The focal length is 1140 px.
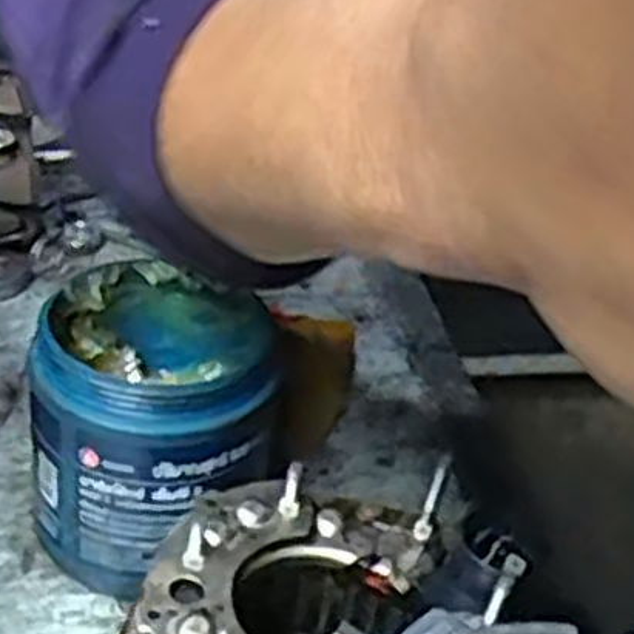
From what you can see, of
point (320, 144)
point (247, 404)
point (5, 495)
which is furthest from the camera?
point (5, 495)

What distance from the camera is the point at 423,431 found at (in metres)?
0.541

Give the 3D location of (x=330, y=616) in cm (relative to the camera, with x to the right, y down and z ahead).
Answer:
(0.5, 10.6, 40.5)

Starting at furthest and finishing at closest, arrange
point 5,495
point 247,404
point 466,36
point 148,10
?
point 5,495
point 247,404
point 148,10
point 466,36

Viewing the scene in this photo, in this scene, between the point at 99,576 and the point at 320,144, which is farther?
the point at 99,576

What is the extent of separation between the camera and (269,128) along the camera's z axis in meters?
0.242

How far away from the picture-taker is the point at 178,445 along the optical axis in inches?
15.27

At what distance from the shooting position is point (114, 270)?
0.439 meters

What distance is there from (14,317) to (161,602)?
0.943 feet

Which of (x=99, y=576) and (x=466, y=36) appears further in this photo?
(x=99, y=576)

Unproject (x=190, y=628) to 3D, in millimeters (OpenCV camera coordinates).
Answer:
(-35, 87, 315)

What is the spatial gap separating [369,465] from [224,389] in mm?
140

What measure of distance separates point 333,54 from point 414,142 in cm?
3.4

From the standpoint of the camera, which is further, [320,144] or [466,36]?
[320,144]

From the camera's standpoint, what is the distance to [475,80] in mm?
179

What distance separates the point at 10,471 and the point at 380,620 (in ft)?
0.592

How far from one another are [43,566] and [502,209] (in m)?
0.311

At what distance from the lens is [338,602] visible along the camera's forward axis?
0.402m

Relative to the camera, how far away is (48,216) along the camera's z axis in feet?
2.044

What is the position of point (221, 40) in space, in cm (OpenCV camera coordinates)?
(-2.2, -6.4, 26.5)

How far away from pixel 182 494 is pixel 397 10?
229mm

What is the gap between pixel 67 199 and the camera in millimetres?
678

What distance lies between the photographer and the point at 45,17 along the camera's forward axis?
0.323 meters
